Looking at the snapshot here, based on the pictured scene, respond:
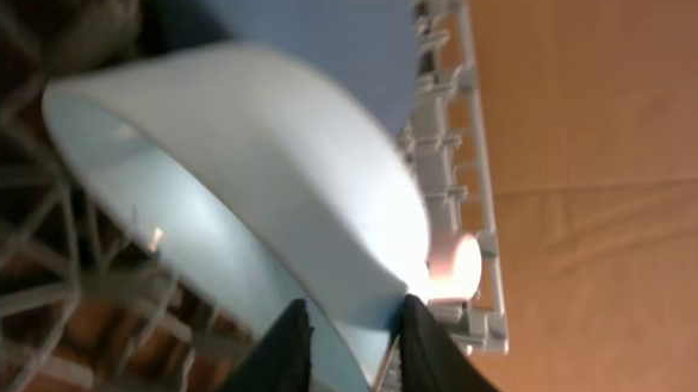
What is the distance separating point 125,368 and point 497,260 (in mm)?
372

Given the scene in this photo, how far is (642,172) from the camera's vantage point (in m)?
0.44

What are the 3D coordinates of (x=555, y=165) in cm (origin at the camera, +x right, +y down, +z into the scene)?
(26.4, -4.0, 49.4)

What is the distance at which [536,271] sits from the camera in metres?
0.52

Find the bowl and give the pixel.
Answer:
(241,154)

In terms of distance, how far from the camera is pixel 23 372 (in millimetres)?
173

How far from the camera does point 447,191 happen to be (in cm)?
44.3

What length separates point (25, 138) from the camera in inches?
6.79

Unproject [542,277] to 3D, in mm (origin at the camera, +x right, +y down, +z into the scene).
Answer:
(259, 108, 520)

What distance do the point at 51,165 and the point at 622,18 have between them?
1.807 feet

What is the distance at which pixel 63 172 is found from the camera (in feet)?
0.60

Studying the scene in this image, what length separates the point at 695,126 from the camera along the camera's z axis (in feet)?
1.35

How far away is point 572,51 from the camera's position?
46.6cm

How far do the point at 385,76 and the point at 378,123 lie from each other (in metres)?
0.03

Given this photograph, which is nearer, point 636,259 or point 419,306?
point 419,306

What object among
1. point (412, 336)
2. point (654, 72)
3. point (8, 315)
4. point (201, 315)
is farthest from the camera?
point (654, 72)

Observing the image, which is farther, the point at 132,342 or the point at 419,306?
the point at 132,342

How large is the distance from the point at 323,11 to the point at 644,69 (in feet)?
1.36
